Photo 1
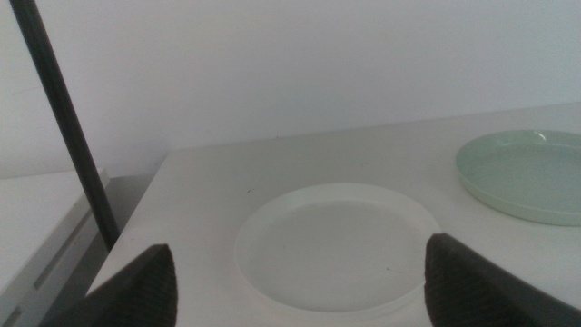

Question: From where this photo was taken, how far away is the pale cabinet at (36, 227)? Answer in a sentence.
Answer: Along the camera's viewing axis, the pale cabinet at (36, 227) is 47 cm out.

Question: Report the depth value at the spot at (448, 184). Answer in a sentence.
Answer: As far as I can tell, the spot at (448, 184) is 46 cm from the camera.

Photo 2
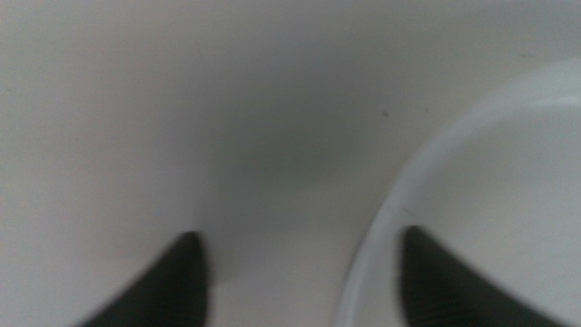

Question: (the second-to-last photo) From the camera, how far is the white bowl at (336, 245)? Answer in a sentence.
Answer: In camera coordinates, the white bowl at (336, 245) has a depth of 38 cm.

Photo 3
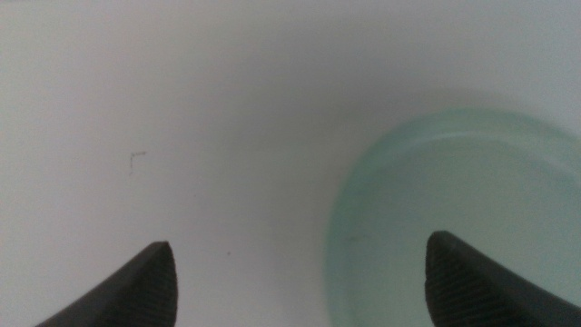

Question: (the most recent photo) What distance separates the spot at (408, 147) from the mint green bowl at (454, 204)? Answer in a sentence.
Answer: A straight line from the spot at (408, 147) to the mint green bowl at (454, 204) would be 4 cm long.

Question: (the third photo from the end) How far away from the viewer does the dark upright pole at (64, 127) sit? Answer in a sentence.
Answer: The depth of the dark upright pole at (64, 127) is 38 cm.

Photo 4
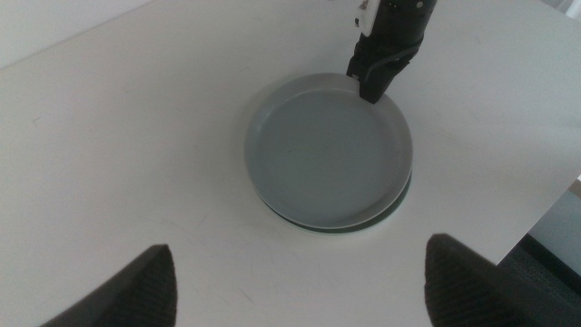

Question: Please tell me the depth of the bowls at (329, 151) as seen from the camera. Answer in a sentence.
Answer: Seen from the camera, the bowls at (329, 151) lie at a depth of 47 cm.

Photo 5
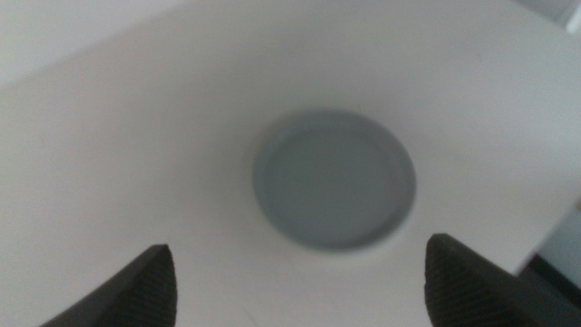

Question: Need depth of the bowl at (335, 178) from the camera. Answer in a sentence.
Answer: The camera depth at the bowl at (335, 178) is 47 cm.

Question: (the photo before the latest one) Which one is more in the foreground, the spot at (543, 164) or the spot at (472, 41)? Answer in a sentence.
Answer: Looking at the spot at (543, 164) and the spot at (472, 41), what sits nearer the lens is the spot at (543, 164).

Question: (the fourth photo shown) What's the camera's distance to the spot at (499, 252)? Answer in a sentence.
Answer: The range from the camera to the spot at (499, 252) is 41 cm.

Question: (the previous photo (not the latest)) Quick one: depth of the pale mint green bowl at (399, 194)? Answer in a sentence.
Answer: Measured from the camera, the pale mint green bowl at (399, 194) is 42 cm away.

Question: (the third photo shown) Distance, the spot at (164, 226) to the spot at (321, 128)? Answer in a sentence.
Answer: In the real scene, the spot at (164, 226) and the spot at (321, 128) are separated by 10 cm, point to point.

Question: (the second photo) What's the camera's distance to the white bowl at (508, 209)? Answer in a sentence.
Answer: The camera sees the white bowl at (508, 209) at a depth of 13 cm.

